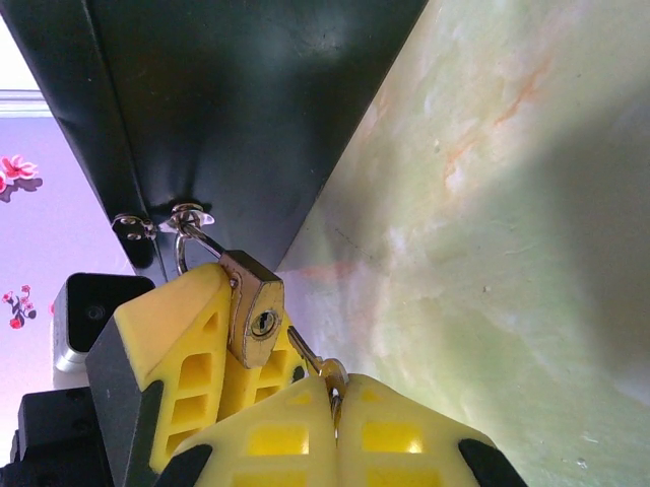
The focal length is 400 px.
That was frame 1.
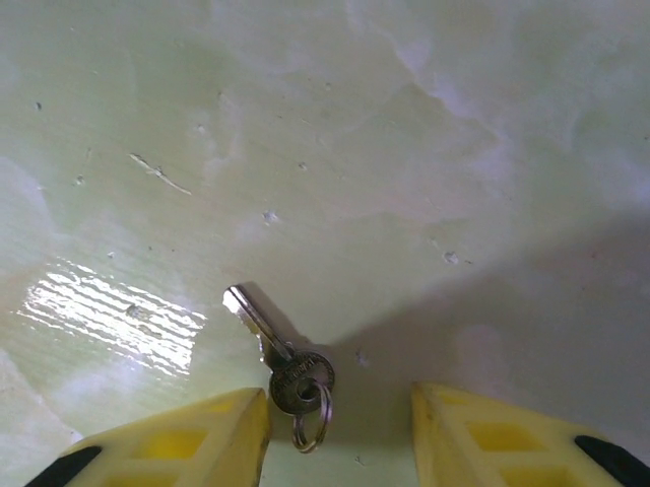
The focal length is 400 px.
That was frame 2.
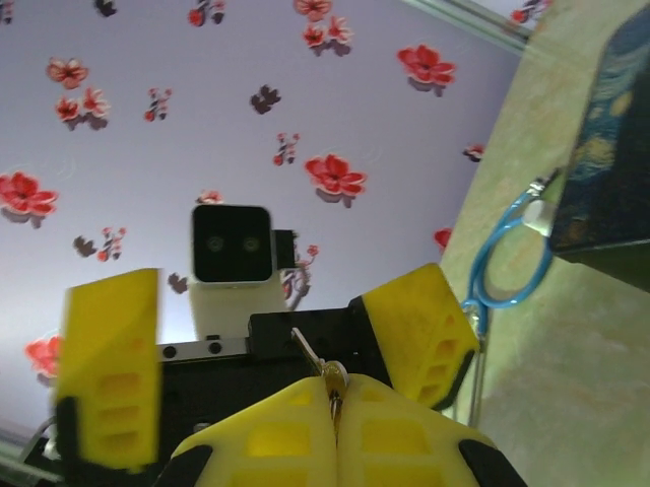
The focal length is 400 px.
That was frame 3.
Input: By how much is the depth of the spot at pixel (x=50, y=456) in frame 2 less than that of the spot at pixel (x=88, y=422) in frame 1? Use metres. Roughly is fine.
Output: 0.05 m
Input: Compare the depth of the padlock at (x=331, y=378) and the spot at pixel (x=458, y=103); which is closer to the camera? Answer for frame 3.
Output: the padlock at (x=331, y=378)
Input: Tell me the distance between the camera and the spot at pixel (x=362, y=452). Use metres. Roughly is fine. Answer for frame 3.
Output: approx. 0.06 m
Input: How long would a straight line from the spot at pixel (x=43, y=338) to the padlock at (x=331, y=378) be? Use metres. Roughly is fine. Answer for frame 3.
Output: approx. 0.81 m
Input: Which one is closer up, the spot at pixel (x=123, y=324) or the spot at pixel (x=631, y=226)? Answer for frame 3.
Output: the spot at pixel (x=123, y=324)
